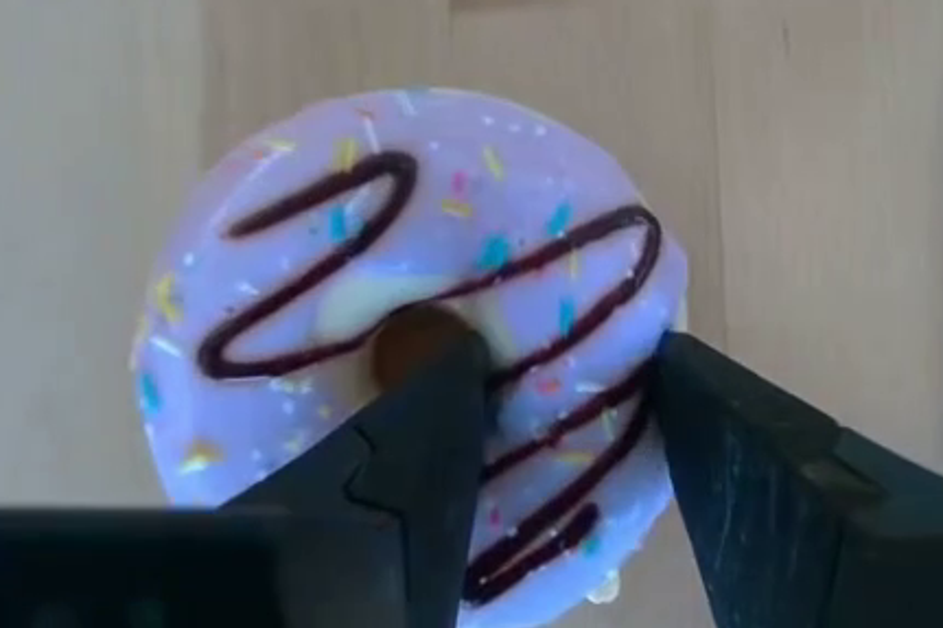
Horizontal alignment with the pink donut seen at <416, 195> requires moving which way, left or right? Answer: Left.
